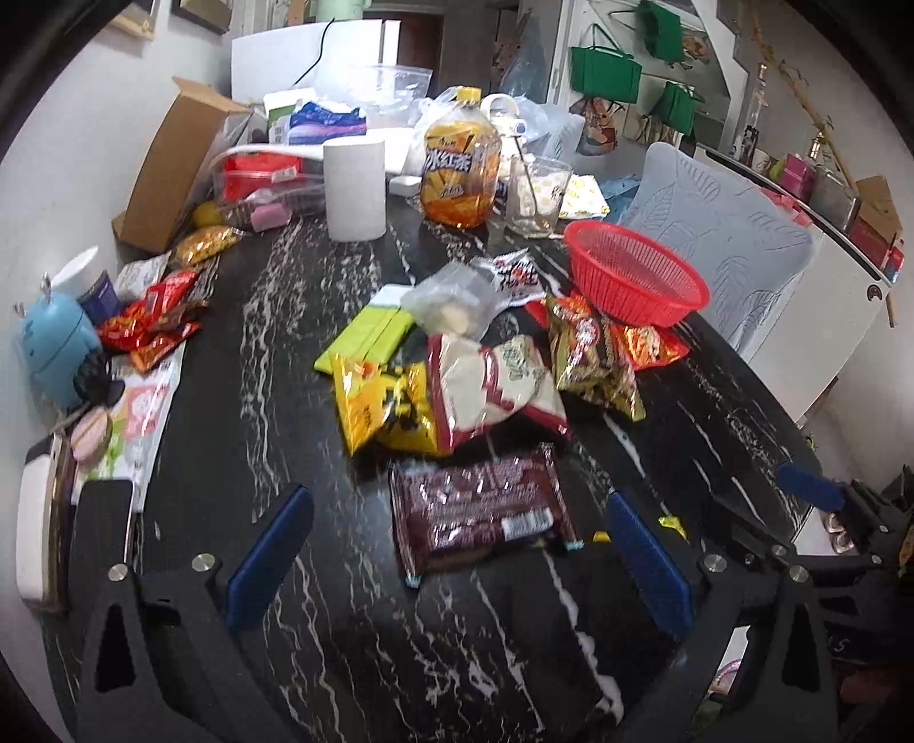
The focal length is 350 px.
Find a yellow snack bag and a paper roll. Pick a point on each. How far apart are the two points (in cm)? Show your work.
Yellow snack bag: pixel (382, 403), depth ≈ 19.2 cm
Paper roll: pixel (353, 161), depth ≈ 32.5 cm
Gap across the image ≈ 27.4 cm
Depth gap = 32.5 - 19.2 = 13.3 cm
Total distance = sqrt(gap across the image^2 + depth gap^2) = sqrt(27.4^2 + 13.3^2) = 30.5 cm
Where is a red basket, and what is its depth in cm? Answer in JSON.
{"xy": [671, 290], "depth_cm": 36.4}
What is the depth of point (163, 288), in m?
0.267
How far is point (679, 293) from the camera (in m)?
0.351
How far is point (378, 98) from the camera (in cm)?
53.5
